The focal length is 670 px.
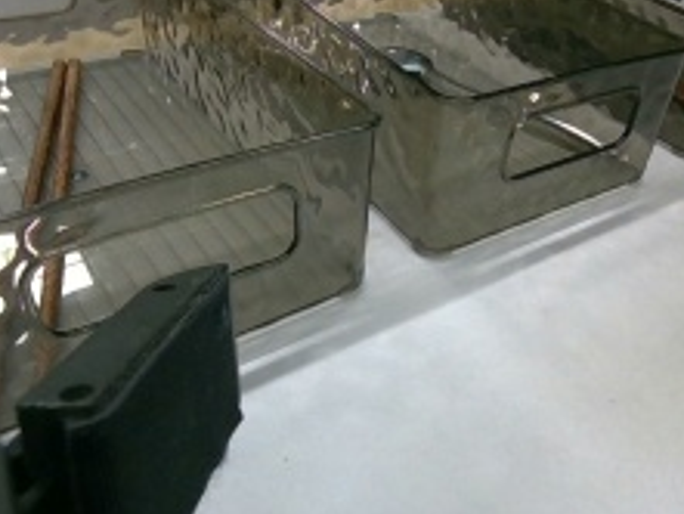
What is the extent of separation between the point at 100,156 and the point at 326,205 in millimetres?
159

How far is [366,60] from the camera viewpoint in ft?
0.912

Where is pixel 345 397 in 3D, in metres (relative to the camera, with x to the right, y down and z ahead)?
(0.002, 0.048, 0.233)

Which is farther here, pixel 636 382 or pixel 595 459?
pixel 636 382

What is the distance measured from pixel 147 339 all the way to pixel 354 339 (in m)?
0.180

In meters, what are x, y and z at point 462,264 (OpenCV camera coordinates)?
(0.053, 0.003, 0.290)

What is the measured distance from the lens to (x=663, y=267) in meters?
0.292

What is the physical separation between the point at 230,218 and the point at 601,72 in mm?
174

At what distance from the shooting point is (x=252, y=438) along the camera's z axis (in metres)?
0.221

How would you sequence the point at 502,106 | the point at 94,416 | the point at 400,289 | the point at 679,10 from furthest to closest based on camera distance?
the point at 679,10 → the point at 400,289 → the point at 502,106 → the point at 94,416

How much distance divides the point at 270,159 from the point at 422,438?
0.335 ft

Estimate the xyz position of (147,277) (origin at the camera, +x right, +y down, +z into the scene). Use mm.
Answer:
(-75, 8, 277)

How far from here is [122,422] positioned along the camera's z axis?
0.068 m

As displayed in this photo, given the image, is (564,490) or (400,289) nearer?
(564,490)

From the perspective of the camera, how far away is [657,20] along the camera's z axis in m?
0.358

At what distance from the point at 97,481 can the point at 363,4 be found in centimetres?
48.5

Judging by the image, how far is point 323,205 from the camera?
0.776 ft

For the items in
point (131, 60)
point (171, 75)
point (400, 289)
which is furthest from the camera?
point (131, 60)

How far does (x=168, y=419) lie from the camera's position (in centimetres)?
7.8

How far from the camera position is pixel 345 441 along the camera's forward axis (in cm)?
21.9

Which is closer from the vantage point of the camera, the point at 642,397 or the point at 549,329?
the point at 642,397

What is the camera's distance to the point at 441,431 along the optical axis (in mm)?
222

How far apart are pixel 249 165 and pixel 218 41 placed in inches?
5.74
